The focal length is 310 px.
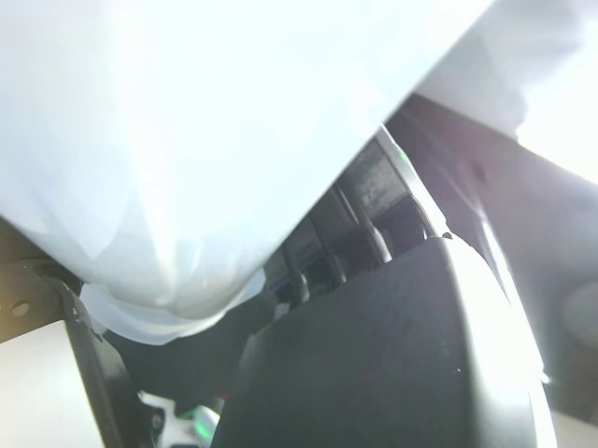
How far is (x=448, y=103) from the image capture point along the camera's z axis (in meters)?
0.43

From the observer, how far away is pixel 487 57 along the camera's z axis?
0.35 m

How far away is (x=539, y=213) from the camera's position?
43.0cm

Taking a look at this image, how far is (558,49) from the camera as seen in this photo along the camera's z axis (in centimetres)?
31.1

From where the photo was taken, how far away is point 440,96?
43.0cm

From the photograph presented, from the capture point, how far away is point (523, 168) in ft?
1.41

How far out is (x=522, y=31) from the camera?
31.3 centimetres

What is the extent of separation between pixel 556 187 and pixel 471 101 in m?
0.17

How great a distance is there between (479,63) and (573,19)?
95mm

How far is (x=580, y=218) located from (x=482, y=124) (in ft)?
0.60

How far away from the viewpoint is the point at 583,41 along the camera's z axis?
0.29 metres

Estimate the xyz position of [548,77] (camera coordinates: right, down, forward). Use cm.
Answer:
(25.5, -18.0, 33.8)

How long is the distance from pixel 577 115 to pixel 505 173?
0.10m

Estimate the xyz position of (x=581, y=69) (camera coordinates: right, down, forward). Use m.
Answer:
(0.275, -0.178, 0.315)

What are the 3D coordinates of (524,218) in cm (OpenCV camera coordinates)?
(29.4, -2.8, 44.0)

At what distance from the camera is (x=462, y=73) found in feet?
1.26

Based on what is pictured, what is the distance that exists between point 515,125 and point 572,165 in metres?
0.09

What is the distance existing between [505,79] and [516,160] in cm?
11.7
